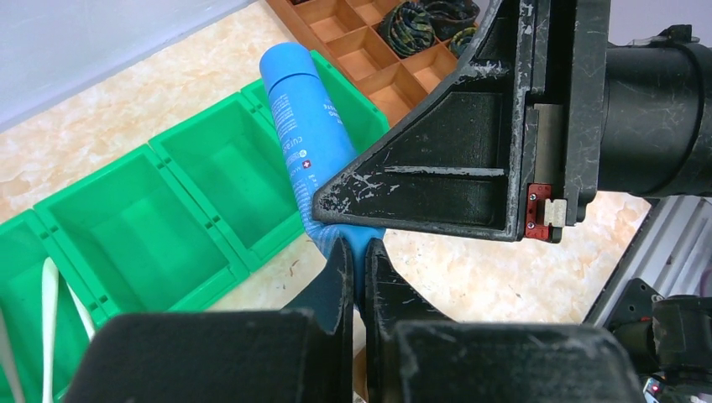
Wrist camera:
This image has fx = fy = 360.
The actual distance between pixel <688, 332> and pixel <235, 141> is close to 55cm.
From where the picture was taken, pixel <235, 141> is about 49cm away.
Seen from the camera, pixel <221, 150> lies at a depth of 49cm.
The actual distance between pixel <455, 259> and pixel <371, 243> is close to 37cm.
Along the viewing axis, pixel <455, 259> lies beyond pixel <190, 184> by 10cm.
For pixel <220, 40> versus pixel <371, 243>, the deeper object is pixel <220, 40>.
